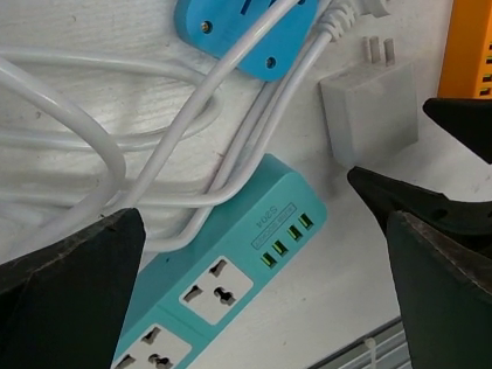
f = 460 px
To widen the gap between the white adapter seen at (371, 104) and the teal power strip by nudging only the teal power strip, which side of the teal power strip do you touch, left or right, in the camera's view?
right
A hand sweeping in sideways from the left side of the frame would come level with which one first, the teal power strip or the white adapter?
the teal power strip
